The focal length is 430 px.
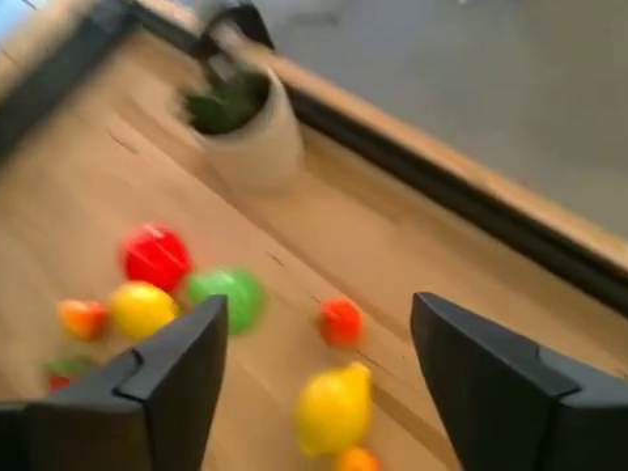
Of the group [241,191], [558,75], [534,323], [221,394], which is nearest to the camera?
[534,323]

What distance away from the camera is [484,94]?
1.314 m

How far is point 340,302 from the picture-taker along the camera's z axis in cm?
28.8

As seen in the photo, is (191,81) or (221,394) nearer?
(221,394)

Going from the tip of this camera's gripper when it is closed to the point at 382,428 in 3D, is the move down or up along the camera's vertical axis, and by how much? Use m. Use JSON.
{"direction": "down", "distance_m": 0.105}

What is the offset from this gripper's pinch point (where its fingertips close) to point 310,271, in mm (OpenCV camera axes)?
(-6, 8, 211)

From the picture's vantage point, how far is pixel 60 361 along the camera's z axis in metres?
0.325

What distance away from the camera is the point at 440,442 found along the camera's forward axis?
0.867 feet

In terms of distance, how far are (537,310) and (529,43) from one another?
4.425 ft

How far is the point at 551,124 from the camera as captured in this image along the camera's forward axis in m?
1.235

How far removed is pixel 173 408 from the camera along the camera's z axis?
65 millimetres

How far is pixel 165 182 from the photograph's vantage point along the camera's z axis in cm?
37.9

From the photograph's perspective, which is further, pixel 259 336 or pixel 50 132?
pixel 50 132

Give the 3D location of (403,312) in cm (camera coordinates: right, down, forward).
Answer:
(6.1, 5.3, 29.7)

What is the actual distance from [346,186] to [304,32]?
142.4cm

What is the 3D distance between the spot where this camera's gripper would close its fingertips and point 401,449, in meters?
0.201

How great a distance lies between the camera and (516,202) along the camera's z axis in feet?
0.963

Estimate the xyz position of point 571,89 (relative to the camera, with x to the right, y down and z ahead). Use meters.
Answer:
(0.737, -0.420, 1.263)

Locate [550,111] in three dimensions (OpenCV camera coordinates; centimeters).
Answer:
(67.1, -35.3, 125.0)

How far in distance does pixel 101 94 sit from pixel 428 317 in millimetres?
459

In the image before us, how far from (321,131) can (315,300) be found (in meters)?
0.144

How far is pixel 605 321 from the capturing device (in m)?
0.271

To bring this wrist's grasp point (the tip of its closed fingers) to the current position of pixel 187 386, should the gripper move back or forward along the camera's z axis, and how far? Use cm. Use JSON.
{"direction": "back", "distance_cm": 3.8}

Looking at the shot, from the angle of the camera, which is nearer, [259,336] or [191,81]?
[259,336]

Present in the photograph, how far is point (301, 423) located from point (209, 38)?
1.150 feet

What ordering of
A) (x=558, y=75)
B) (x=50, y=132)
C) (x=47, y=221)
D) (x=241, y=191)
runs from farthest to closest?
(x=558, y=75) → (x=50, y=132) → (x=47, y=221) → (x=241, y=191)

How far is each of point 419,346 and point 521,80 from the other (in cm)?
142.9
